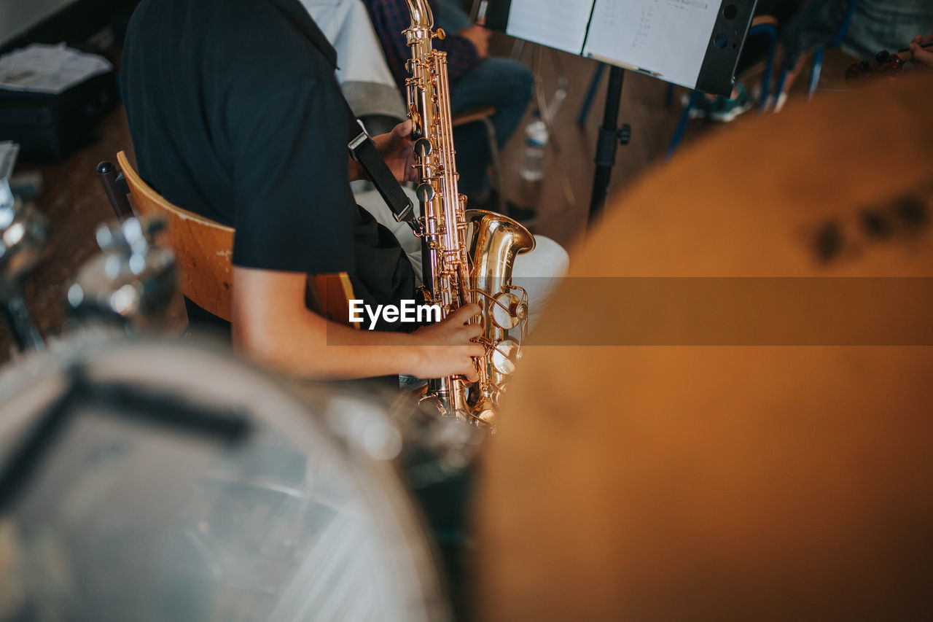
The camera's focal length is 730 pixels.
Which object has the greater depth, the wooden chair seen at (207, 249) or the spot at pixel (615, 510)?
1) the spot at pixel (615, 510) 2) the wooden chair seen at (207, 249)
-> 2) the wooden chair seen at (207, 249)
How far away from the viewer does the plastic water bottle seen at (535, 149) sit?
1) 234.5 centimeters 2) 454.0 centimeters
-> 1) 234.5 centimeters
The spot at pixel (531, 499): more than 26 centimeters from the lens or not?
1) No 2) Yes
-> 2) Yes
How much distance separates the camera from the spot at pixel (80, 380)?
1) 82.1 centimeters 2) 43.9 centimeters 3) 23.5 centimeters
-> 2) 43.9 centimeters
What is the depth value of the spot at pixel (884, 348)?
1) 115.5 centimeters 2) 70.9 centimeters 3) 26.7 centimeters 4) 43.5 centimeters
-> 4) 43.5 centimeters
